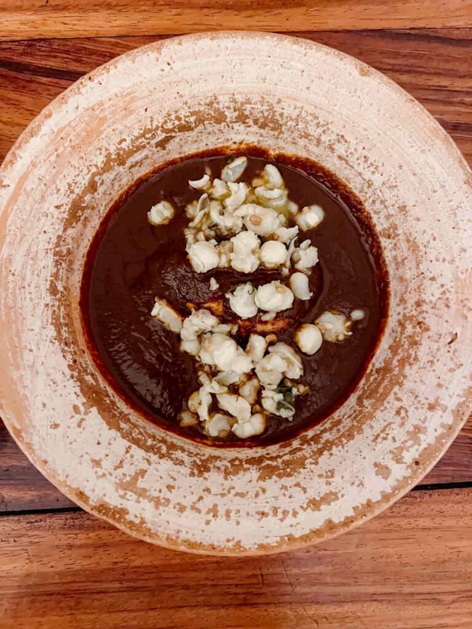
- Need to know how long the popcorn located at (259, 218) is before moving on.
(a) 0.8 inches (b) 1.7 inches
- a
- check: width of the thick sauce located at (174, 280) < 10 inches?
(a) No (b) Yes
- b
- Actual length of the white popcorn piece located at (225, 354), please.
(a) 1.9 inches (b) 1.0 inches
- b
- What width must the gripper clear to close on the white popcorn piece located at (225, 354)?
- 0.6 inches
